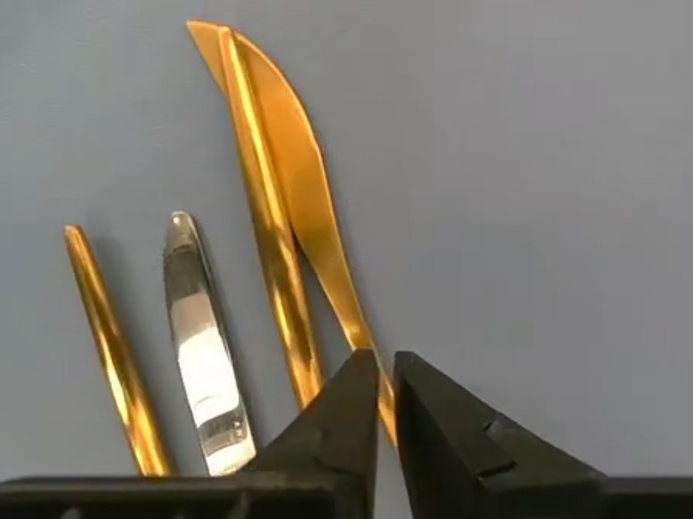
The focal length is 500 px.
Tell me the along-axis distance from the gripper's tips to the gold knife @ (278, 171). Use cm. About 2.1 centimeters, forward only.
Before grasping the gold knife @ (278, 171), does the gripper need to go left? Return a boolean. true
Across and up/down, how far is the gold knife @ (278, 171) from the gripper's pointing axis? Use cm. Go 2.4 centimeters to the left and 4.0 centimeters up.
